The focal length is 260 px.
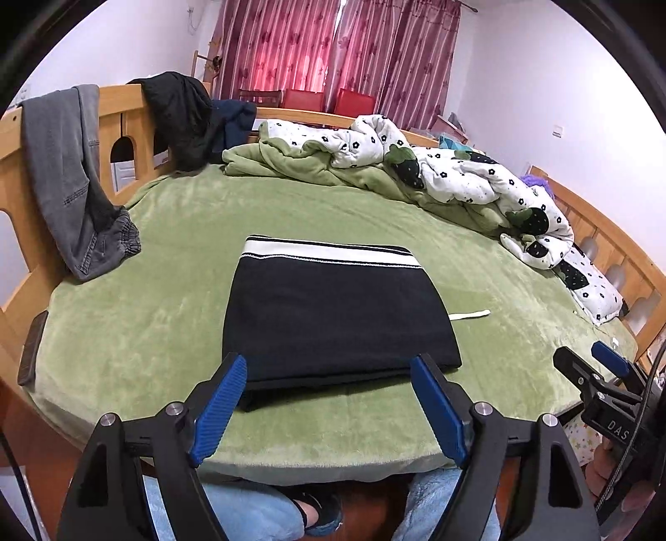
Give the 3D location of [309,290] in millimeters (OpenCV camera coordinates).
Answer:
(-28, 4, 378)

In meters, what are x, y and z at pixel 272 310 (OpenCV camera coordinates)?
(-0.075, 0.031, 0.343)

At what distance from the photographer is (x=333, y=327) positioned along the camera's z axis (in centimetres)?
33.2

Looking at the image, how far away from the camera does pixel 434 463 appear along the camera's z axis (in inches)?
11.15

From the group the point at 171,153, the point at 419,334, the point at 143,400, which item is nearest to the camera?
the point at 143,400

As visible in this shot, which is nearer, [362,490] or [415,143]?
[362,490]

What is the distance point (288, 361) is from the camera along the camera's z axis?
273 millimetres

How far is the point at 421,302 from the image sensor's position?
394mm

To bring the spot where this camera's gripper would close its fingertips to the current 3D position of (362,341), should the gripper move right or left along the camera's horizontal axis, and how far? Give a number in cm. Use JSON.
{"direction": "right", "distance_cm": 4.4}

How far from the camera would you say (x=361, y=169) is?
87.3cm

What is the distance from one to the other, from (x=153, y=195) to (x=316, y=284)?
647 mm

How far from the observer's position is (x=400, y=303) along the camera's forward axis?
1.265ft

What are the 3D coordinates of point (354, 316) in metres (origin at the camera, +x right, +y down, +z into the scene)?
(0.037, 0.039, 0.354)

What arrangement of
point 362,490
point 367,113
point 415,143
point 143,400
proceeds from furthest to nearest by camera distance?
point 367,113
point 415,143
point 362,490
point 143,400

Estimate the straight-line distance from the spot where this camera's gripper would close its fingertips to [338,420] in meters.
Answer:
0.18

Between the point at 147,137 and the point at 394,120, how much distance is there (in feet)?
7.67

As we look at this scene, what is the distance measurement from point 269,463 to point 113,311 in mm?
332

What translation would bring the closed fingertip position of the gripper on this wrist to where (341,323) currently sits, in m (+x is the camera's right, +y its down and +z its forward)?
(0.017, 0.013, 0.210)

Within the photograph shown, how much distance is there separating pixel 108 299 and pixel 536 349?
84.3 cm

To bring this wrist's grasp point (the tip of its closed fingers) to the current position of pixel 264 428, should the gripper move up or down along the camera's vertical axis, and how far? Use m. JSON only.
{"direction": "down", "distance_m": 0.121}

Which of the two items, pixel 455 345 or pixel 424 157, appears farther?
pixel 424 157

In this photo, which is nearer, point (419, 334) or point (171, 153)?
point (419, 334)

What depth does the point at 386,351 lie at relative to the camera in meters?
0.31

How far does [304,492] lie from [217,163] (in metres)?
1.17

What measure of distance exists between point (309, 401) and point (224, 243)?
37.8 centimetres

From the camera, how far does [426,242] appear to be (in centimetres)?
67.8

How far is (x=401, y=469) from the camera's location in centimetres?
27.1
